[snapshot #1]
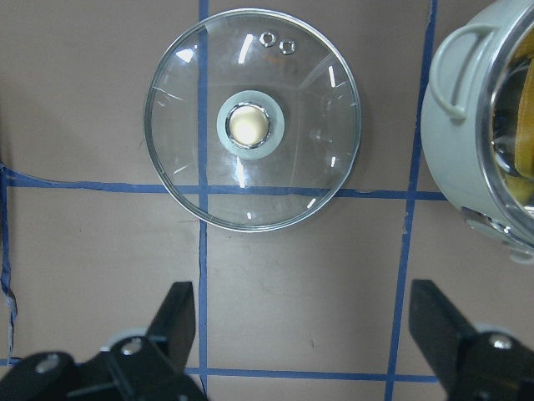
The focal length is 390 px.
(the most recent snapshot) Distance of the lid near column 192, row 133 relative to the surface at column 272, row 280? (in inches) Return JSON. {"value_in": 7.7}
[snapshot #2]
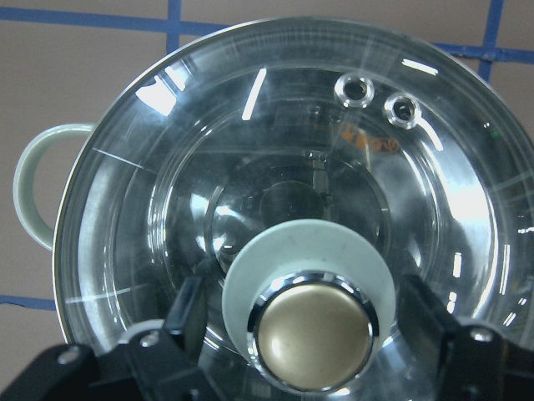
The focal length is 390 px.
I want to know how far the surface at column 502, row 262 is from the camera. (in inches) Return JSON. {"value_in": 7.4}
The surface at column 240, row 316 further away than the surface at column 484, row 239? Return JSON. {"value": false}
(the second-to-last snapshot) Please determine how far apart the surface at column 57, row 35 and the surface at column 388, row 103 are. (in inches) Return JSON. {"value_in": 14.3}
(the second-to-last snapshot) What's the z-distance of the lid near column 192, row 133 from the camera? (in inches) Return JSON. {"value_in": 17.2}
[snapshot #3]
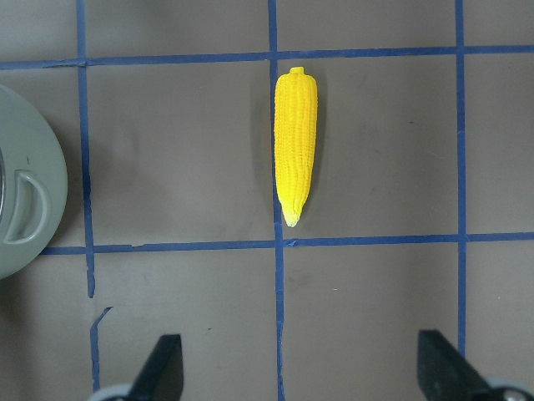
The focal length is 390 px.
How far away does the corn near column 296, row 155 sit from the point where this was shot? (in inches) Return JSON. {"value_in": 17.6}
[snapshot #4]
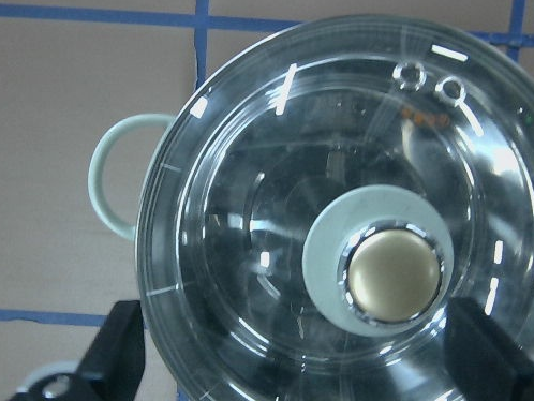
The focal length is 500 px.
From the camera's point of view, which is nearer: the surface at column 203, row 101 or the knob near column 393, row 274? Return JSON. {"value": "knob near column 393, row 274"}
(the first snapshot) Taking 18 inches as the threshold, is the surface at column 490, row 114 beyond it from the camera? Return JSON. {"value": false}
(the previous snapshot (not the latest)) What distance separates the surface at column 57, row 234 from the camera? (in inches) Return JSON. {"value_in": 19.6}
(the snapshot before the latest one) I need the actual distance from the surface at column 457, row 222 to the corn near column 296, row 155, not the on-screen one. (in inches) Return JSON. {"value_in": 9.1}
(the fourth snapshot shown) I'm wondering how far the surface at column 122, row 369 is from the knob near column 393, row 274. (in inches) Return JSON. {"value_in": 4.7}
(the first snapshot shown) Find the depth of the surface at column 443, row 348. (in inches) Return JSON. {"value_in": 4.6}
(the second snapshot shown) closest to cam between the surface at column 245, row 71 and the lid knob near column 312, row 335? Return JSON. {"value": "lid knob near column 312, row 335"}
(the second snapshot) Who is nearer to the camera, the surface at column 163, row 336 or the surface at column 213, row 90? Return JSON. {"value": "surface at column 163, row 336"}
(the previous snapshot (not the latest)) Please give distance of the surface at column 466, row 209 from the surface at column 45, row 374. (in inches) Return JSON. {"value_in": 23.2}
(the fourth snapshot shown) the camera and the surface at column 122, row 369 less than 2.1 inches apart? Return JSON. {"value": false}
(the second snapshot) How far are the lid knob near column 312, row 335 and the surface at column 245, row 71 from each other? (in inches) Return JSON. {"value_in": 4.6}
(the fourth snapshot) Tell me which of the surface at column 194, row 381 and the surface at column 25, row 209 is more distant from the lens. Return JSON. {"value": "surface at column 25, row 209"}
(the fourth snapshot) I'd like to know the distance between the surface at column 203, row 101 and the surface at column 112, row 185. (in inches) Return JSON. {"value_in": 6.6}
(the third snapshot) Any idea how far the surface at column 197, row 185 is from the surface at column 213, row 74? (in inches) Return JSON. {"value_in": 5.6}
